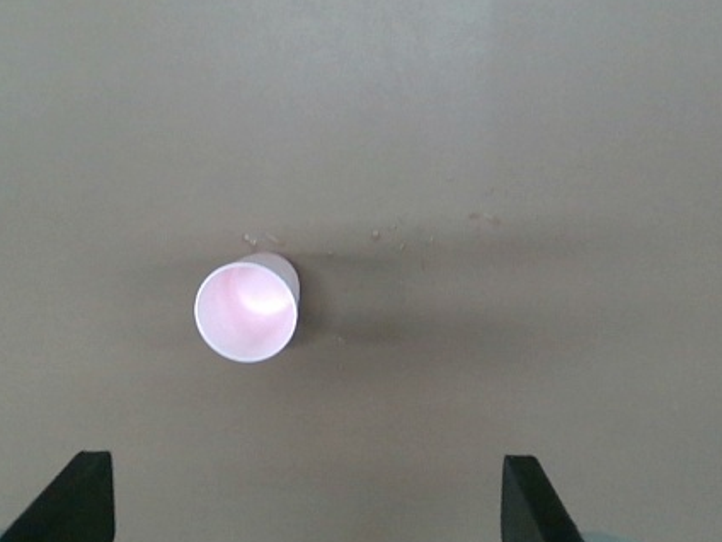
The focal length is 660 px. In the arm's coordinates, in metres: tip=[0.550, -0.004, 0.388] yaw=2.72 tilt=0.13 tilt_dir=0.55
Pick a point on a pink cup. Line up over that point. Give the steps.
Pink cup: at (247, 302)
Spot straight below the gripper: (375, 202)
Offset right in the picture ≈ -0.108 m
Offset up in the picture ≈ -0.080 m
Picture right, in the arm's axes = (cos(yaw), sin(yaw)) = (cos(2.72), sin(2.72)) = (-0.912, 0.409)
Picture up, in the arm's axes = (-sin(yaw), cos(yaw)) = (-0.409, -0.912)
Move = offset right * picture right + offset up * picture up = -0.108 * (-0.912, 0.409) + (-0.080) * (-0.409, -0.912) = (0.131, 0.029) m
New position = tip + move = (0.550, -0.004) + (0.131, 0.029) = (0.681, 0.025) m
Length of the move = sqrt(0.131^2 + 0.029^2) = 0.134 m
Lined up already (within 0.02 m)? 0.134 >= 0.02, so no
